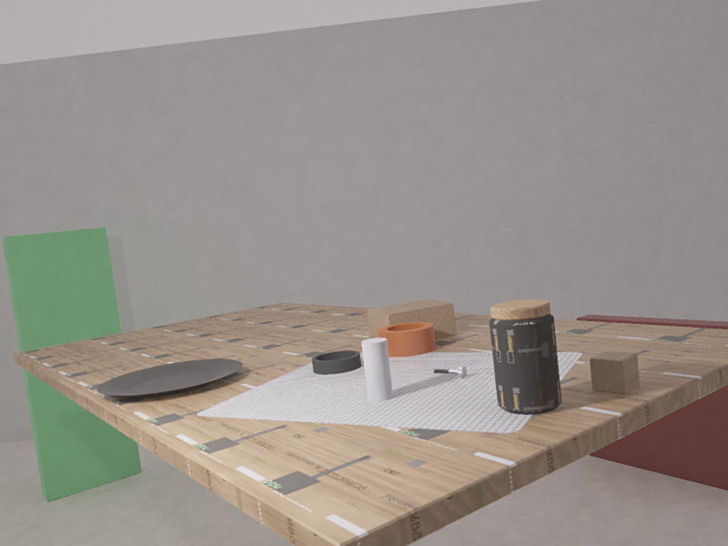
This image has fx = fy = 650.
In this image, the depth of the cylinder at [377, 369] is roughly 96.4 centimeters.
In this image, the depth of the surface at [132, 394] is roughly 117.4 centimeters.
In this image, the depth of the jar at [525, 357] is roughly 81.5 centimeters.
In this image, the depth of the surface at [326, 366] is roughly 118.2 centimeters.
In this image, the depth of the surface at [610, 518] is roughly 245.0 centimeters.
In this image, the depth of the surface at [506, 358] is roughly 82.7 centimeters.
